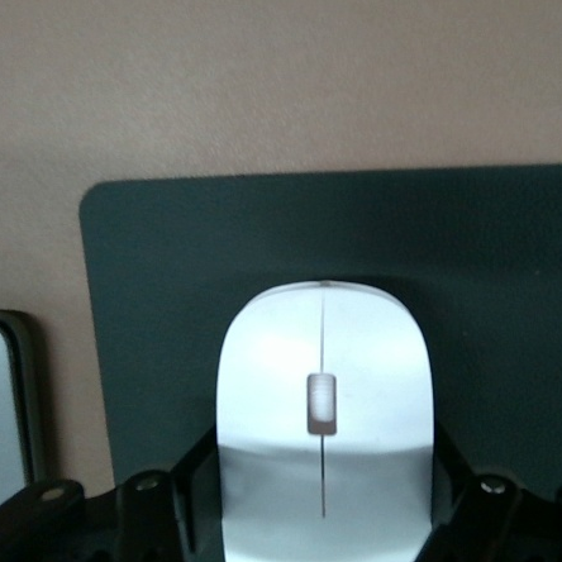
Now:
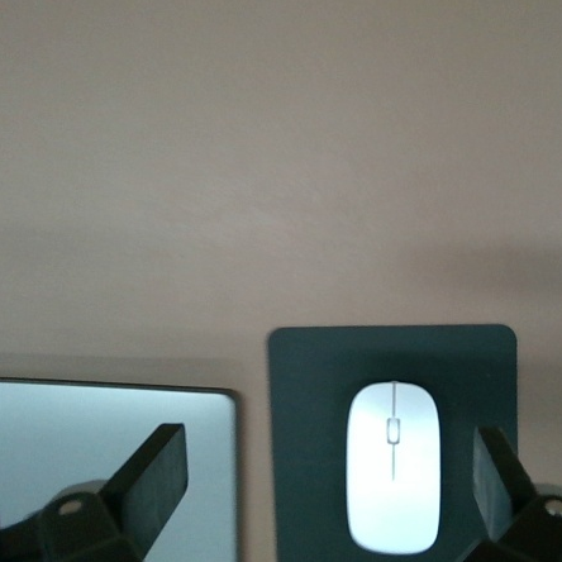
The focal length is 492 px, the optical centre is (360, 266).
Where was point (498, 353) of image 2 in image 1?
[558, 227]
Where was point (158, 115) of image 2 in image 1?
out of view
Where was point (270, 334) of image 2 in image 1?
[84, 196]
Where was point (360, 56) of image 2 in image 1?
out of view
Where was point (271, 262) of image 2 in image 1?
[80, 40]
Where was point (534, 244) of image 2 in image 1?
out of view
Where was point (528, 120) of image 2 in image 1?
out of view
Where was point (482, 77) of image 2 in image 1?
out of view
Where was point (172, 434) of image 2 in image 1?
on the gripper
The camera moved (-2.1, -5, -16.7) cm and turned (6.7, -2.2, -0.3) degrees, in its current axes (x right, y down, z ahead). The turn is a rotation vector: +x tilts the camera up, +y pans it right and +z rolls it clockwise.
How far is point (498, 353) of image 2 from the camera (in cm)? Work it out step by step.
Same point in image 1: (558, 227)
Lens distortion: small
Corrected for the turn = (558, 227) rotated by (-6.7, 2.2, 0.3) degrees = (580, 286)
Parallax in x = 580 - 498 = 82 px
Pixels from centre = 580 - 360 = 220 px
Depth = (focal length · move right - pixels from centre · move ahead) / parallax = (492 · (-2.1) - 220 · (-16.7)) / 82 = (-1033.2 - (-3674)) / 82 = 2640.8 / 82 = 32.2 cm
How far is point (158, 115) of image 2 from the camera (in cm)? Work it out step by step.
Same point in image 1: out of view, so can't triangulate
Depth ≈ 33.1 cm
